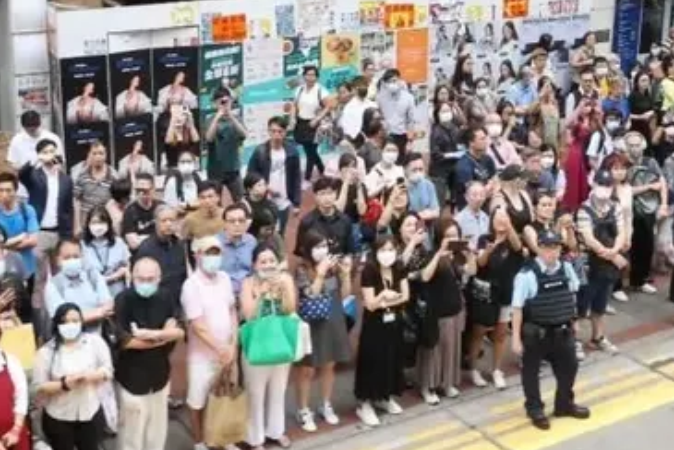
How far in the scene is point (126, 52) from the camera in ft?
45.7

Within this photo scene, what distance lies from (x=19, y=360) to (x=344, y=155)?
4.82m

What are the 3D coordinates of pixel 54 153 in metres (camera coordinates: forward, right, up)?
(9.98, -2.62, 0.66)

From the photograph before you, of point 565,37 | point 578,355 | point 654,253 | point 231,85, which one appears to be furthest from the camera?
point 565,37

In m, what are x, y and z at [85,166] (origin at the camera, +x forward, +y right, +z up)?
(10.34, -2.41, 0.56)

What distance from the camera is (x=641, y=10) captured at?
65.7 feet

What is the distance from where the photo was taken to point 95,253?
28.0 ft

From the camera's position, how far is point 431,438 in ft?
29.3

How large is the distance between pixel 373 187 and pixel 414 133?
13.3 ft

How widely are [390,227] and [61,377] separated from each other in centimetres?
340

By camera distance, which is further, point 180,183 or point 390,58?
point 390,58

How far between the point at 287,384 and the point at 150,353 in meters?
1.74

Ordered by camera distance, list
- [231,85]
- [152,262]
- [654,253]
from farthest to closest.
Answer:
1. [231,85]
2. [654,253]
3. [152,262]

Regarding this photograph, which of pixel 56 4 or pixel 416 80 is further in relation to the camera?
pixel 416 80

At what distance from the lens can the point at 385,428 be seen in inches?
356

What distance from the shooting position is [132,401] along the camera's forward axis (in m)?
7.81

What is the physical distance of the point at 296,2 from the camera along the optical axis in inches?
600

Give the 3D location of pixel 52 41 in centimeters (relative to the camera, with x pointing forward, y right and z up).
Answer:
(1364, -365, 235)

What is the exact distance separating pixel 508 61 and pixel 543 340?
9.21m

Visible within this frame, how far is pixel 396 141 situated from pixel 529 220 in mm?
4032

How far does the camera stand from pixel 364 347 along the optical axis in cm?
893

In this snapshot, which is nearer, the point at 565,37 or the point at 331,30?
the point at 331,30

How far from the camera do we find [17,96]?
13762 mm
